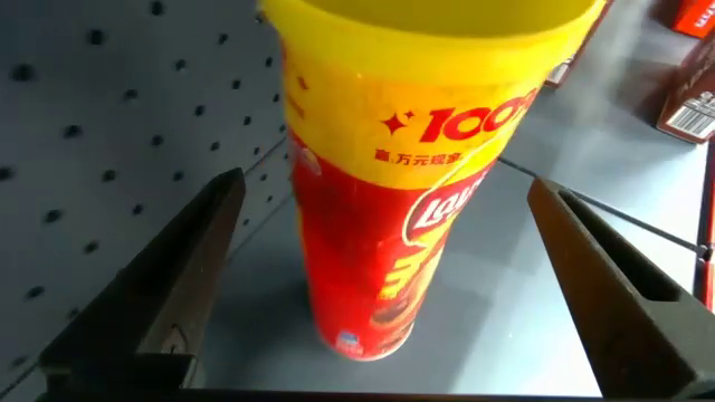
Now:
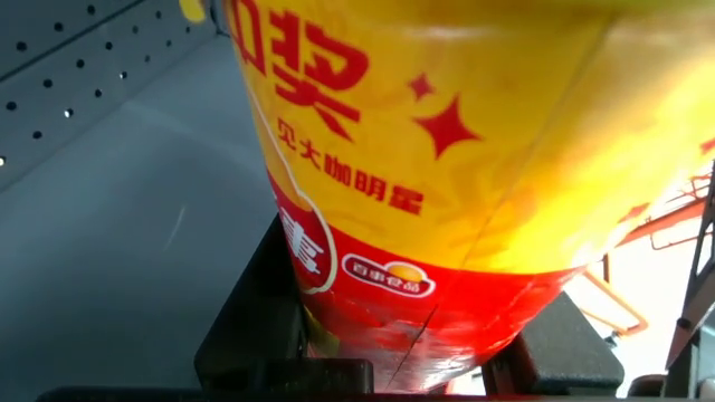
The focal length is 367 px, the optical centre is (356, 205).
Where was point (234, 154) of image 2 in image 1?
hidden
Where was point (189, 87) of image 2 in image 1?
hidden
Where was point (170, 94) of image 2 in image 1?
hidden
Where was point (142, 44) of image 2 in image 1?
hidden
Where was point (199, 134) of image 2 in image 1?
hidden
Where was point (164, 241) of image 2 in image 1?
hidden
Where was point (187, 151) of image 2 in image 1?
hidden
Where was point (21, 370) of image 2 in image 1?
out of view
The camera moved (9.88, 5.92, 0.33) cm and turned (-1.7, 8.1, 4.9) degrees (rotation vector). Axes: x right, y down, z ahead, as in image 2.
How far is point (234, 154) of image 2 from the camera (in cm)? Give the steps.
Match in image 1: hidden, so can't triangulate
Depth by eye ≈ 26.7 cm
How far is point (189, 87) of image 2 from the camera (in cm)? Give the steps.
Match in image 1: hidden, so can't triangulate
Depth by eye ≈ 30.0 cm
